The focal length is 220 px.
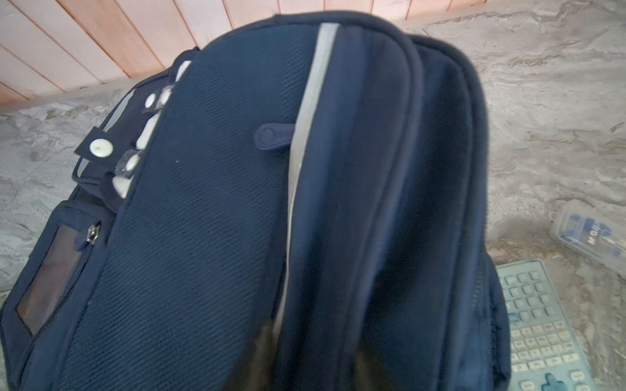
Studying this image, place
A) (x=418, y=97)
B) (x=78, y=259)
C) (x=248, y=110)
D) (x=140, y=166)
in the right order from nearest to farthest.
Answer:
(x=418, y=97) < (x=248, y=110) < (x=140, y=166) < (x=78, y=259)

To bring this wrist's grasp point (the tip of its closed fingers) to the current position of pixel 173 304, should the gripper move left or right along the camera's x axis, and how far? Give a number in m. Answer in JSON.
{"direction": "left", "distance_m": 0.065}

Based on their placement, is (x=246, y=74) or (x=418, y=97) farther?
(x=246, y=74)

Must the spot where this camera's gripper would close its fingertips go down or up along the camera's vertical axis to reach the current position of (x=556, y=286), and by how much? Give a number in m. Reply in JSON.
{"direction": "down", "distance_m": 0.035}

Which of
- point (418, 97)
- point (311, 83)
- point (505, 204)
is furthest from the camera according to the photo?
point (505, 204)

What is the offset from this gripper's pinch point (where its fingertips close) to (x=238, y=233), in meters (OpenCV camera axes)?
(-0.033, -0.036, 0.013)

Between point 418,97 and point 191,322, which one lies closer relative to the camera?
point 418,97

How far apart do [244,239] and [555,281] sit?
1.090ft

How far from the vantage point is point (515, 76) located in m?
0.31

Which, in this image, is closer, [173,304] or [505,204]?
[173,304]

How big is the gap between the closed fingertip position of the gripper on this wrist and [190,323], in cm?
5.5

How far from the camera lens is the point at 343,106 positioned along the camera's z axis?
9.3cm

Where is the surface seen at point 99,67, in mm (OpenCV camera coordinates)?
(-333, -200, 351)

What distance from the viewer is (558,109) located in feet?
0.95

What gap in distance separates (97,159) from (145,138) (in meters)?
0.04

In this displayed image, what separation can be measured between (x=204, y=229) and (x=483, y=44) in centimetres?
44.7

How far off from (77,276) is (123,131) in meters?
0.13

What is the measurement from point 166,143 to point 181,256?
0.254ft

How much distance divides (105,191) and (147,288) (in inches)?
5.46

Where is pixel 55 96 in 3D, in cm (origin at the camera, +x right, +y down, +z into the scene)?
(-42.3, -16.5, 36.7)

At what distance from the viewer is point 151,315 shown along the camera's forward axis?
110mm

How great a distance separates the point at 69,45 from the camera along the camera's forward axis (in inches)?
12.42

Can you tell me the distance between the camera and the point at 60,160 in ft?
1.07

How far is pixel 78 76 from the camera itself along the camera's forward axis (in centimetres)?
35.6

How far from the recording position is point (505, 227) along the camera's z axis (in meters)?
0.26

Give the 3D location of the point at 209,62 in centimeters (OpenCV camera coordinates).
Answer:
(-6.8, -9.0, 15.2)

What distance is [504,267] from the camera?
243 mm
